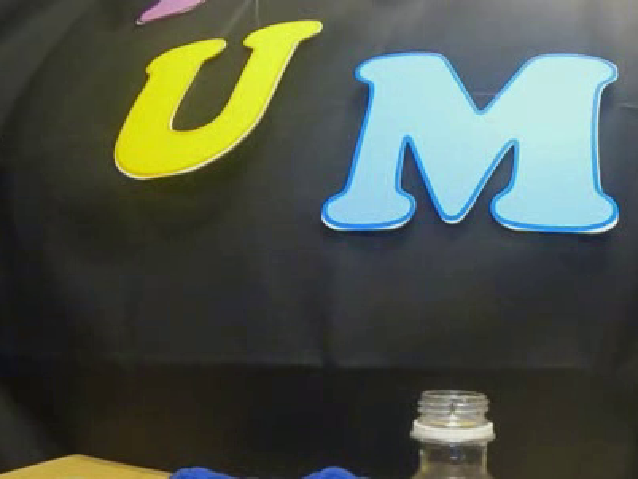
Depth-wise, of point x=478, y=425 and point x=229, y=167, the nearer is point x=478, y=425.
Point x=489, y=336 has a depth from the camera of 21.1 inches.
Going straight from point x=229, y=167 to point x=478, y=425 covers 25.3 inches.
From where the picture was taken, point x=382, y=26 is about 30.0 inches away.
